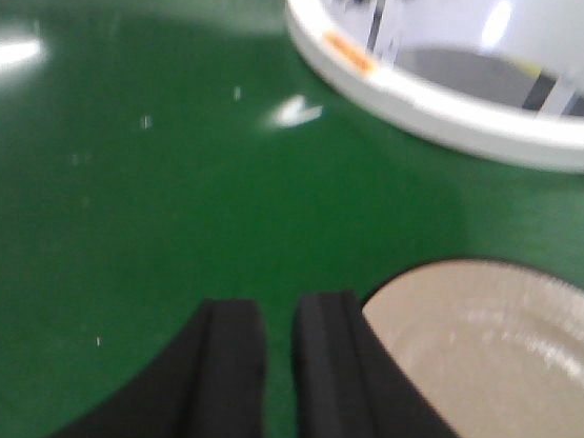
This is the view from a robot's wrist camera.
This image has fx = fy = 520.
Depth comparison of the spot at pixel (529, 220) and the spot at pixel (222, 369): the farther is the spot at pixel (529, 220).
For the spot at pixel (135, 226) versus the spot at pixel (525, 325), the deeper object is the spot at pixel (135, 226).
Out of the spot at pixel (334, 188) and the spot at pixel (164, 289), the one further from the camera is the spot at pixel (334, 188).
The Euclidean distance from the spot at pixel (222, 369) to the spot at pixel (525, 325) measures 31.8 cm.
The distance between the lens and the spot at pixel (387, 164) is 50.3 cm.
